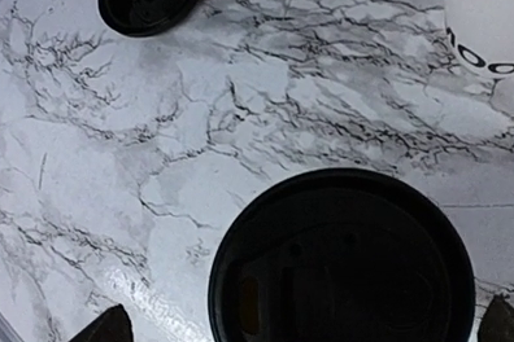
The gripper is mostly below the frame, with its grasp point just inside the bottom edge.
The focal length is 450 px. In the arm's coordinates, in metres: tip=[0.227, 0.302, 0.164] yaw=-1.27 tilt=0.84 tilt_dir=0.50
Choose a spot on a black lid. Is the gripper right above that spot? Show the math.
Black lid: at (343, 280)
Going straight down, the gripper lands at: (328, 321)
Offset right in the picture ≈ 0.004 m
Offset up in the picture ≈ 0.012 m
Picture right, in the arm's axes = (cos(yaw), sin(yaw)) = (cos(-1.27), sin(-1.27)) = (0.296, -0.955)
Picture up, in the arm's axes = (-sin(yaw), cos(yaw)) = (0.955, 0.296)
Move = offset right × picture right + offset up × picture up = 0.004 × (0.296, -0.955) + 0.012 × (0.955, 0.296) = (0.013, 0.000) m
Target = tip + move = (0.227, 0.302) + (0.013, 0.000) = (0.240, 0.302) m
Distance to move = √(0.013² + 0.000²) = 0.013 m
Lined up (within 0.02 m)? 0.013 < 0.02, so yes
